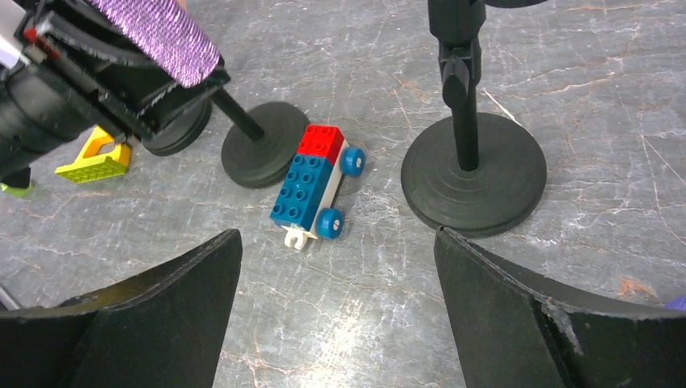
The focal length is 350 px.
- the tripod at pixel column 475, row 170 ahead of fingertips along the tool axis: 11.0 centimeters
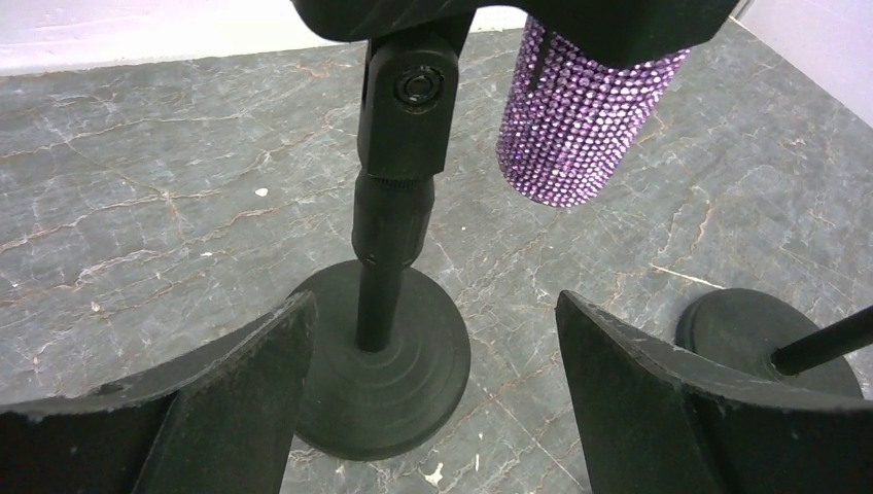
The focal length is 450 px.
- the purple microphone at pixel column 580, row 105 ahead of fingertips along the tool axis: 0.9 centimeters
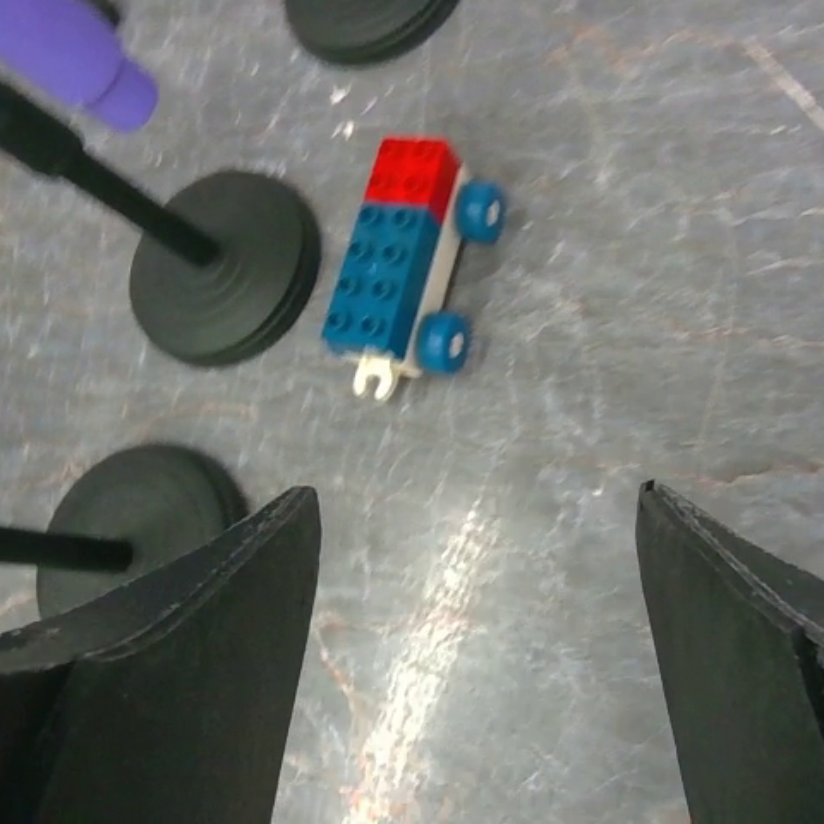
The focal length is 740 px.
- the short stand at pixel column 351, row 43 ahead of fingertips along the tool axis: 31.6 centimeters
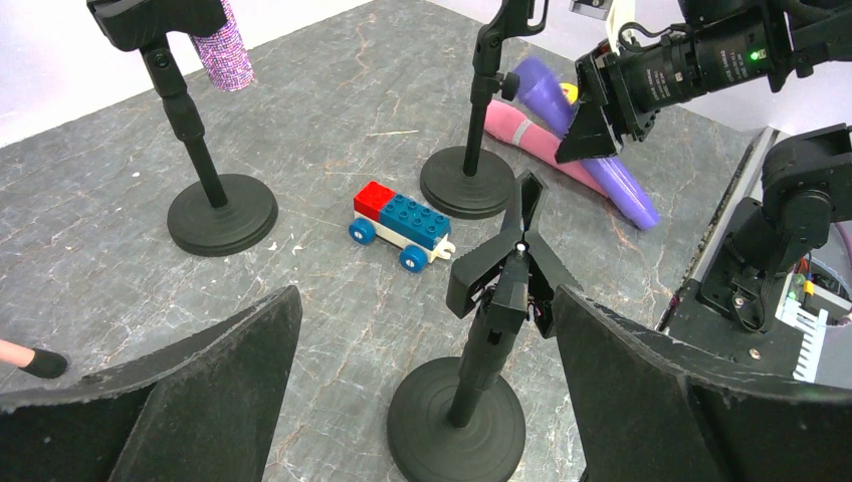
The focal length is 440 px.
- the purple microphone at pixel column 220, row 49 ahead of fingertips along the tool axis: 25.3 centimeters
